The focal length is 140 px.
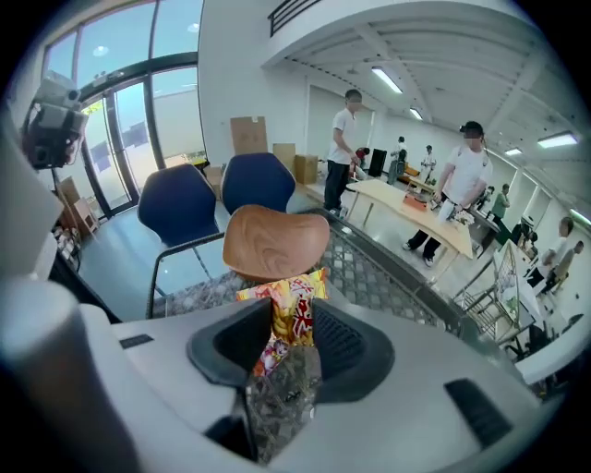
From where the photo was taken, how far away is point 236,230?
342 millimetres

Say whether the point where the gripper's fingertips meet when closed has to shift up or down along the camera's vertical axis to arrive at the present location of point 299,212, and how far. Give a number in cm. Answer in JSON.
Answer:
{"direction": "up", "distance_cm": 13.7}

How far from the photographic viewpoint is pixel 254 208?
0.38 m

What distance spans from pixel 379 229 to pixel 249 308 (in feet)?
8.04

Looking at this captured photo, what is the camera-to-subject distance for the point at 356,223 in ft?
7.26

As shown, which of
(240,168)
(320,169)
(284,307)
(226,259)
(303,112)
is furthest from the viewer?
(320,169)

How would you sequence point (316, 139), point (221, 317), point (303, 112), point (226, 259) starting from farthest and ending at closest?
point (316, 139)
point (303, 112)
point (226, 259)
point (221, 317)

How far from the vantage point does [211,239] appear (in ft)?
1.31

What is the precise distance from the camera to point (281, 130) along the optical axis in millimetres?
2763

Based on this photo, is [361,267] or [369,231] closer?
[361,267]

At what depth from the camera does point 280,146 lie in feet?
9.68

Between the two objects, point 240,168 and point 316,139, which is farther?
point 316,139

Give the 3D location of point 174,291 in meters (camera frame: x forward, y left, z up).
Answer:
(0.257, 0.289, -0.140)

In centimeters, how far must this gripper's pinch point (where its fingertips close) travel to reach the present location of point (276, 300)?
0.9

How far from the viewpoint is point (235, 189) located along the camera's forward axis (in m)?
0.69

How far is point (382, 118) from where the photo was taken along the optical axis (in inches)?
151.56

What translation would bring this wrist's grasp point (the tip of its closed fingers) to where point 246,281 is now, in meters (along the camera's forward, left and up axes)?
(0.203, 0.108, -0.061)

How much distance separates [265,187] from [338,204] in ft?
4.27

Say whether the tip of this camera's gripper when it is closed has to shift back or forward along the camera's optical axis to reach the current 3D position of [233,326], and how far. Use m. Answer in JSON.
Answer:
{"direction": "back", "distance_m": 0.040}

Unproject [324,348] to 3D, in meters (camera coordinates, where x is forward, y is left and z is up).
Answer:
(0.087, -0.023, -0.088)

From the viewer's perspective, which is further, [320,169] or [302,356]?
[320,169]

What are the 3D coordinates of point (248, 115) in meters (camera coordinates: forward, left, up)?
(2.237, 0.921, 2.366)

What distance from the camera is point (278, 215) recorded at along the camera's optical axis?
400 mm

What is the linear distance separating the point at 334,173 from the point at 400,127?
485.3cm

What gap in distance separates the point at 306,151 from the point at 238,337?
406.8 centimetres

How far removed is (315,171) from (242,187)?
3.19 meters

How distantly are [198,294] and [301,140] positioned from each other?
386.8 cm
